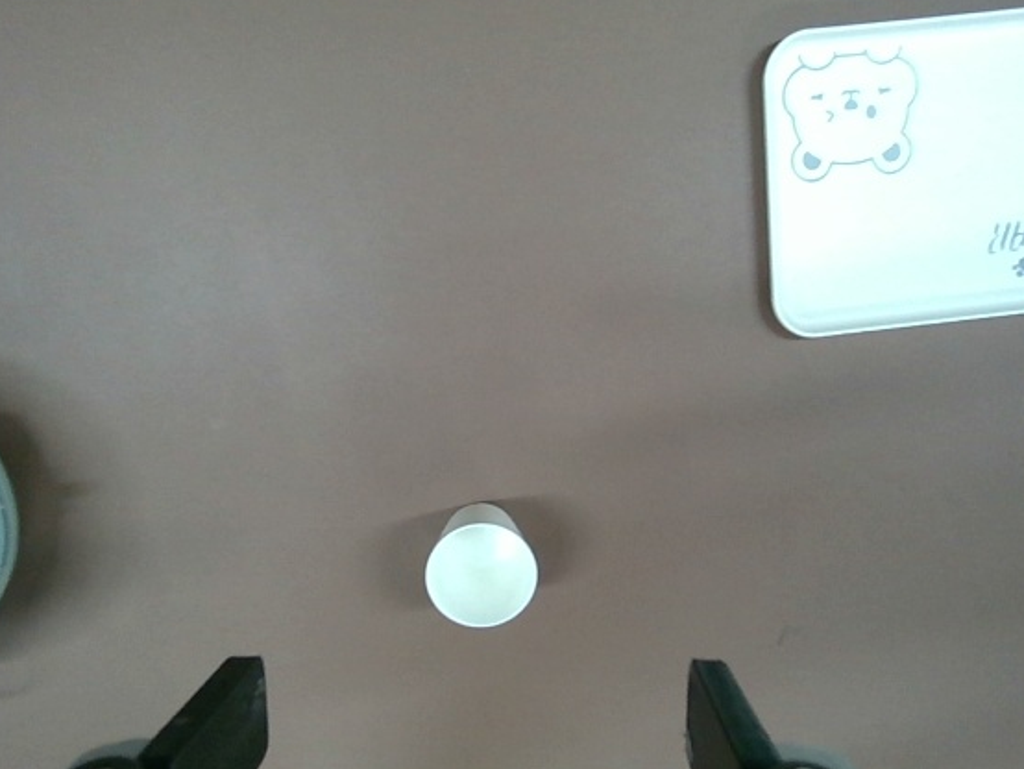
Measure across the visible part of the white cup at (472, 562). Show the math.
Actual span ≈ 7.4 cm
Edge pixels: (438, 544), (531, 594)
Apparent span = √((531 − 438)² + (594 − 544)²) = 106 px
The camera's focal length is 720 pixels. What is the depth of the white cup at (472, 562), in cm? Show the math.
Distance = focal length × actual span / apparent span = 720 × 7.4 / 106 = 50.3 cm
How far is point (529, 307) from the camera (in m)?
0.548
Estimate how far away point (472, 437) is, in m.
0.565
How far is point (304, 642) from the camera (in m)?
0.591
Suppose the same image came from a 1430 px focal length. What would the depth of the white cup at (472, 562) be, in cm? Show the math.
Distance = focal length × actual span / apparent span = 1430 × 7.4 / 106 = 99.8 cm
